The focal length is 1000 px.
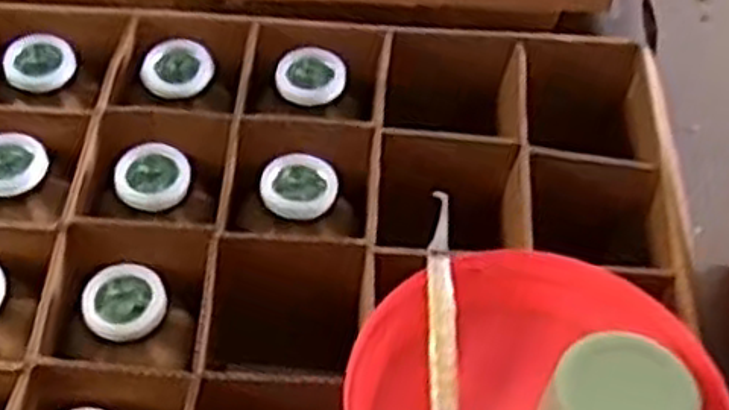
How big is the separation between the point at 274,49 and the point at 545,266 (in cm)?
31.0

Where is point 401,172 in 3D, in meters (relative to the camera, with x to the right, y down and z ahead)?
(0.027, -0.026, 0.786)

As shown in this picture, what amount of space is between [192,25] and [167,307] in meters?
0.275

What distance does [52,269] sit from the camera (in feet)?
2.263

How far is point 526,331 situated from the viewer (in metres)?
0.680

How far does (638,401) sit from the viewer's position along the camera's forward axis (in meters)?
0.601

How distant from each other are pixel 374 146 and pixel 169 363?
23.2 cm

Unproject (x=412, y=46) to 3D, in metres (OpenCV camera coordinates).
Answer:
(0.039, -0.136, 0.862)

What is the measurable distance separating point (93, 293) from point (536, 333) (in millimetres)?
302

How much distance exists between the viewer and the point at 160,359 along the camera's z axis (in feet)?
2.275

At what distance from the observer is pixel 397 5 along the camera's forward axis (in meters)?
0.926

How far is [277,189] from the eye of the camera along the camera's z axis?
0.759 m

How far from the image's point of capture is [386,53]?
33.31 inches

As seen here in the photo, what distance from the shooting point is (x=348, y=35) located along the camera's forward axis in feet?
2.822

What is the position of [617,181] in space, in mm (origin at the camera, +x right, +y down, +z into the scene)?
(197, -19, 809)

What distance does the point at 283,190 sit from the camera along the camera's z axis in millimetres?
766
